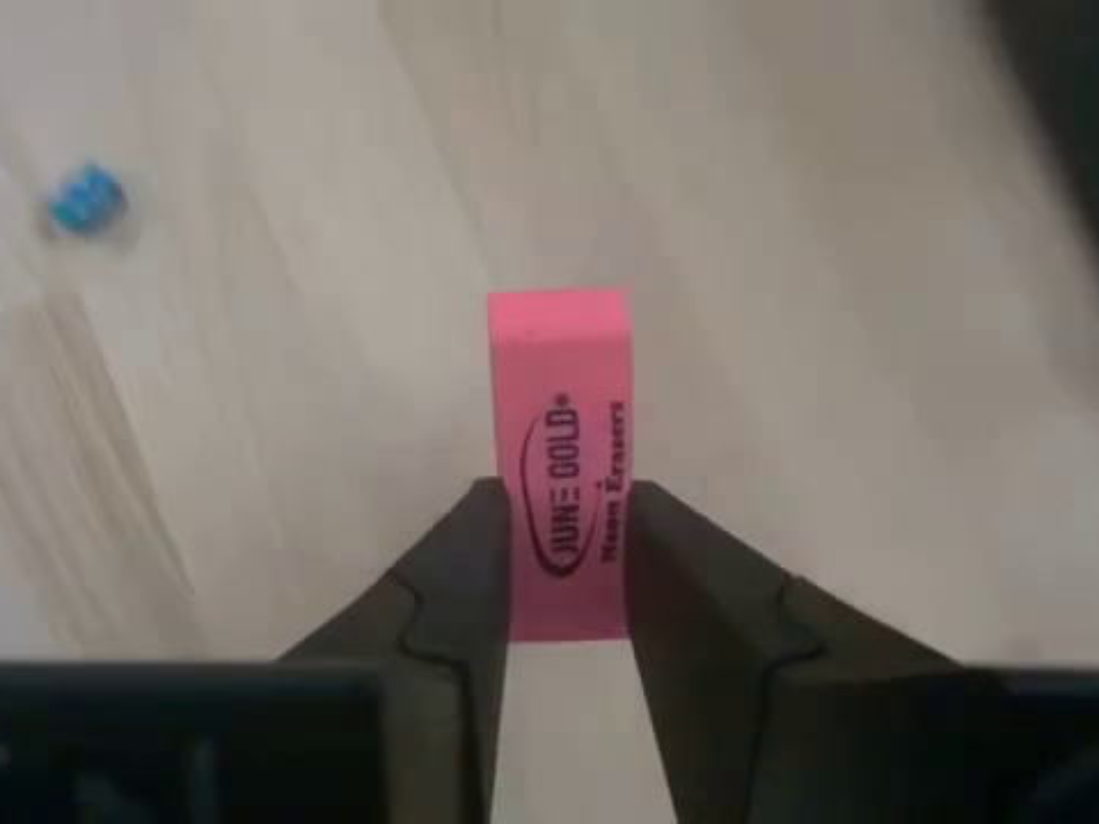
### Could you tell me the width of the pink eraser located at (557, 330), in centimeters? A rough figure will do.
2 cm

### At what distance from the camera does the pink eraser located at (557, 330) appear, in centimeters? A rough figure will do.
10 cm

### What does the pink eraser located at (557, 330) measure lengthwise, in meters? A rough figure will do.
0.05 m

